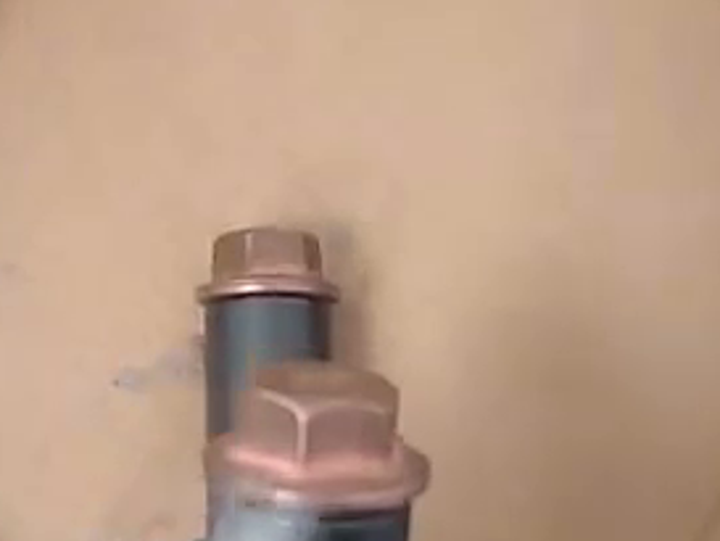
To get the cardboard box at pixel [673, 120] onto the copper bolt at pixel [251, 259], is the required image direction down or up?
down
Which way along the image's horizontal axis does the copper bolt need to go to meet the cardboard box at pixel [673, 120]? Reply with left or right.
right
